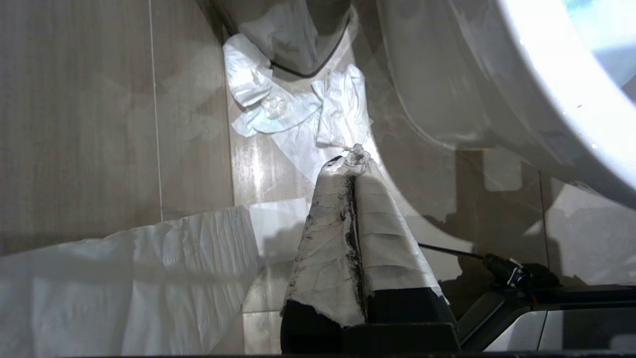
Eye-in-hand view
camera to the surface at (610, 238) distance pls 64.9 centimetres
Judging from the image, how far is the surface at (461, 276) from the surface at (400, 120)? 34.1 centimetres
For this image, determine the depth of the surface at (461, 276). 65.0 centimetres
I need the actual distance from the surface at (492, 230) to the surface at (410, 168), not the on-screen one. 20.7 centimetres
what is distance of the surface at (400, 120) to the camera 66.3 centimetres
